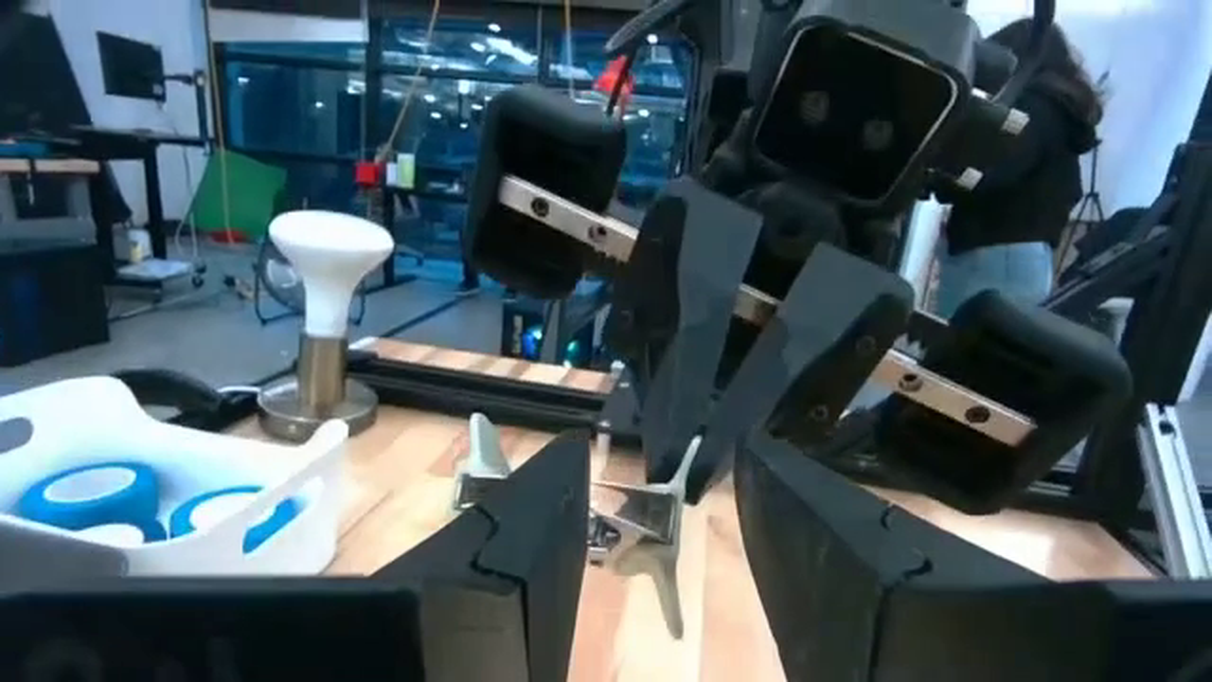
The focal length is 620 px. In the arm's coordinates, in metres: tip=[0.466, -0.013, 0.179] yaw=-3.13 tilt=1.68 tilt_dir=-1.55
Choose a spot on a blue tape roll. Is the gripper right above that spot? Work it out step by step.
Blue tape roll: at (99, 493)
Going straight down, the gripper lands at: (658, 507)
Offset right in the image ≈ -0.290 m
Offset up in the image ≈ 0.219 m
Image right, in the arm's axes = (cos(yaw), sin(yaw)) = (cos(-3.13), sin(-3.13)) = (-1.000, -0.012)
Image up, in the arm's axes = (-sin(yaw), cos(yaw)) = (0.012, -1.000)
Move = offset right × image right + offset up × image up = -0.290 × (-1.000, -0.012) + 0.219 × (0.012, -1.000) = (0.293, -0.216) m
New position = tip + move = (0.466, -0.013) + (0.293, -0.216) = (0.759, -0.229) m
Distance to move = √(0.293² + (-0.216)²) = 0.364 m
Lined up (within 0.02 m)? 0.364 ≥ 0.02, so no
